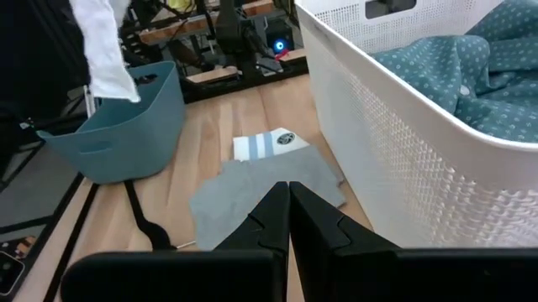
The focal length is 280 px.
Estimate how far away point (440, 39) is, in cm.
26.0
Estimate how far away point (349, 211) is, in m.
0.35
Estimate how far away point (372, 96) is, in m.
0.20
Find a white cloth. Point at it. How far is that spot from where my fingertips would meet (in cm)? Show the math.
Where the fingertips would meet: at (294, 197), depth ≈ 10.9 cm
White cloth: at (273, 143), depth ≈ 48.9 cm
Ahead = object depth − fingertip depth = 48.9 − 10.9 = 38.0 cm
Right of the fingertips ≈ 0.1 cm
Down from the fingertips ≈ -3.2 cm
Distance = √(ahead² + right² + down²) = √(38.0² + 0.1² + (-3.2)²) = 38.1 cm
